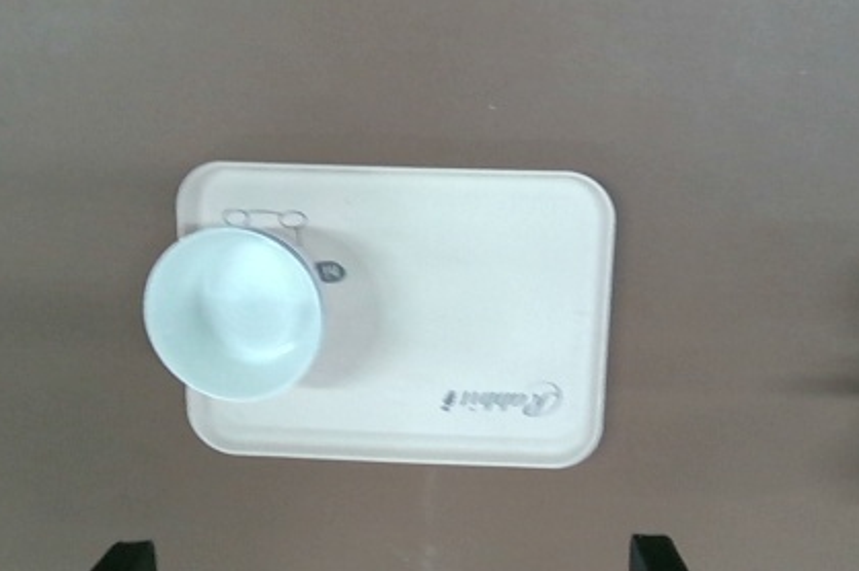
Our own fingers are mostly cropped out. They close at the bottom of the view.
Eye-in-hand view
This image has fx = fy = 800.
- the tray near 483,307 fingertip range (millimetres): 412
